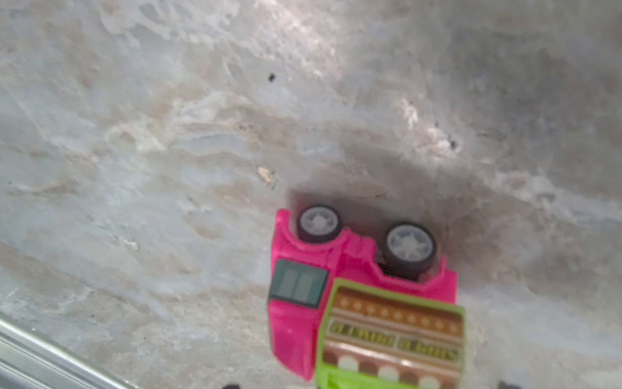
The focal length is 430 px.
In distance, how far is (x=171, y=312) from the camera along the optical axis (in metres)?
0.166

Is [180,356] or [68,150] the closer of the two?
[68,150]

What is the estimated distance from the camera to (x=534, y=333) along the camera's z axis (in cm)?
11.5

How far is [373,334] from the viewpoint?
0.088 m

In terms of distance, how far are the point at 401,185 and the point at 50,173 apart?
0.103 m

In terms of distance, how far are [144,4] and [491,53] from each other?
0.071 metres

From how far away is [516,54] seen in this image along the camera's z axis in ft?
0.238

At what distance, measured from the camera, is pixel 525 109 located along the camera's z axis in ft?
0.256

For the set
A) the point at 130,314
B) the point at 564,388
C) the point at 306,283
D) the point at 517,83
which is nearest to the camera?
the point at 517,83

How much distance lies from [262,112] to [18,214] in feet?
0.338

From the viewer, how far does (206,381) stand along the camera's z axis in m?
0.192

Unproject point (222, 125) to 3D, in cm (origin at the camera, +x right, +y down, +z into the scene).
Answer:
(-2.0, -1.6, 10.5)

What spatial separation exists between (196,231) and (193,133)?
33 mm

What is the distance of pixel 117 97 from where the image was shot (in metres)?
0.110

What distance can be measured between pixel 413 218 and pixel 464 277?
0.073 feet

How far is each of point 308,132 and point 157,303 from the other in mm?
98

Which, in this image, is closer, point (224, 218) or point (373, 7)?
point (373, 7)

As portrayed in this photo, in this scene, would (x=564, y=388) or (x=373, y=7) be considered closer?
(x=373, y=7)

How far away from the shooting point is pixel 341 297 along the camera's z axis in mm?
92

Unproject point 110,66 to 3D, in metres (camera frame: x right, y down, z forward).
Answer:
(-0.045, -0.028, 0.105)

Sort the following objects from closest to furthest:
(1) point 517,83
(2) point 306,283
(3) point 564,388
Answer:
(1) point 517,83 → (2) point 306,283 → (3) point 564,388

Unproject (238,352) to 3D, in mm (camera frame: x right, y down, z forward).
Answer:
(-25, 54, 170)

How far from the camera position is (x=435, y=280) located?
0.097 metres
